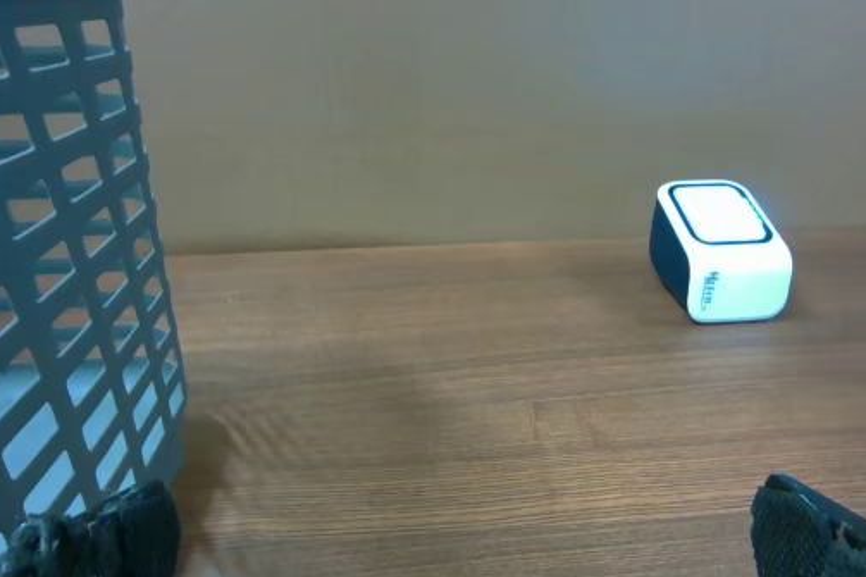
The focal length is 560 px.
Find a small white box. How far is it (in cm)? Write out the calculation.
Position in the image: (720, 257)
Endpoints: (649, 250), (787, 250)
Size in pixels = 787 − 649 = 138 px
True size ≈ 11.9 cm
Depth = focal length × true size / size in pixels = 560 × 11.9 / 138 = 48.3 cm
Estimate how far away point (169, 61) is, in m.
0.53
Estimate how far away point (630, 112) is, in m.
0.58
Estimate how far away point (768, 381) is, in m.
0.40
